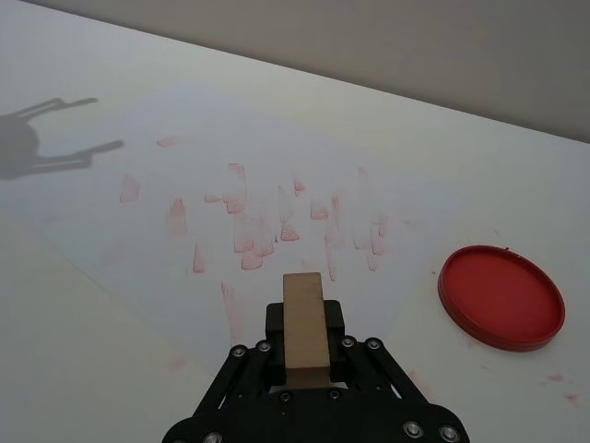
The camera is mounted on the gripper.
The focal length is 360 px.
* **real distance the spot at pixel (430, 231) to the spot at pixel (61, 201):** 28 centimeters
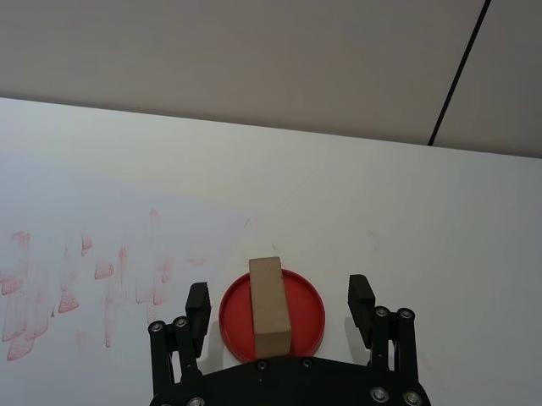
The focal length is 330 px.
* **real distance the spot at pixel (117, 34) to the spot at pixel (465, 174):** 37 centimeters
